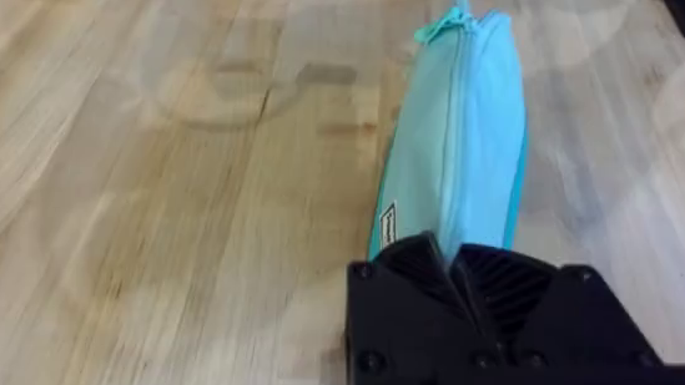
How far back from the lens is point [63, 363]?
=> Close to 24.4cm.
depth from camera for point [663, 191]
=> The camera is 33.0cm from point [663, 191].
Estimate how far from the lens point [136, 251] is.
=> About 28.3cm from the camera.
Need to know if point [604, 247] is further from the camera than point [231, 1]. Write 1 for yes and 0 for no.
=> 0
How much farther from the viewer is point [406, 56] than point [151, 141]?
=> Point [406, 56] is 6.7cm farther back.
Distance between point [231, 1] and point [151, 141] please
=> About 17.7cm apart.
Measure point [63, 363] to point [136, 251], straight line.
=> I'd say 7.2cm.
